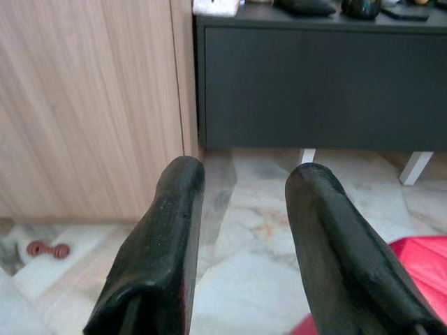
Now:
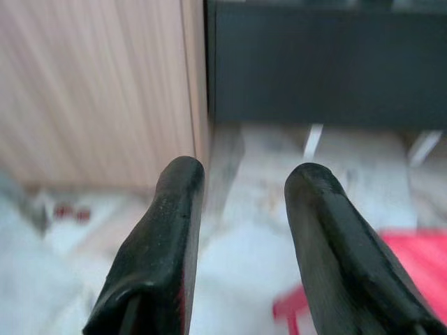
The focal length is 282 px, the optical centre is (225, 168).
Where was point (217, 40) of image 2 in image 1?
[206, 61]
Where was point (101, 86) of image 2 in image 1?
[87, 103]
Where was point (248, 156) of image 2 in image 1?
[240, 184]
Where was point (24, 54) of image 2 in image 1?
[5, 70]
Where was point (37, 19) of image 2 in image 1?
[21, 32]
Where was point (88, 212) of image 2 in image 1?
[68, 248]
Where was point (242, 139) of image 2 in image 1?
[233, 166]
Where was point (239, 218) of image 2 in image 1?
[234, 248]
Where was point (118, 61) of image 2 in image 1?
[105, 75]
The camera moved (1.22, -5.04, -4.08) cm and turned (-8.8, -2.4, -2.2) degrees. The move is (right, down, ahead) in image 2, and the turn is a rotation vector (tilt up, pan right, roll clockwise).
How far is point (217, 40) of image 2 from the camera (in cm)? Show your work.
In image 1: (206, 61)
Lens distortion: small
Corrected for the turn = (206, 61) rotated by (8.8, 2.4, 2.2) degrees = (222, 8)
Parallax in y = 8 - 40 = -32 px
Pixels from centre = 8 - 168 = -160 px
Depth = (focal length * move down - pixels from centre * move ahead) / parallax = (282 * (-5.04) - (-160) * (-4.08)) / (-32) = (-1421.28 - 652.8) / (-32) = -2074.08 / (-32) = 64.8 cm
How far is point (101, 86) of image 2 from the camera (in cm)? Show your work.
In image 1: (87, 103)
Lens distortion: small
Corrected for the turn = (87, 103) rotated by (8.8, 2.4, 2.2) degrees = (98, 52)
Parallax in y = 52 - 86 = -34 px
Pixels from centre = 52 - 168 = -116 px
Depth = (focal length * move down - pixels from centre * move ahead) / parallax = (282 * (-5.04) - (-116) * (-4.08)) / (-34) = (-1421.28 - 473.28) / (-34) = -1894.56 / (-34) = 55.7 cm
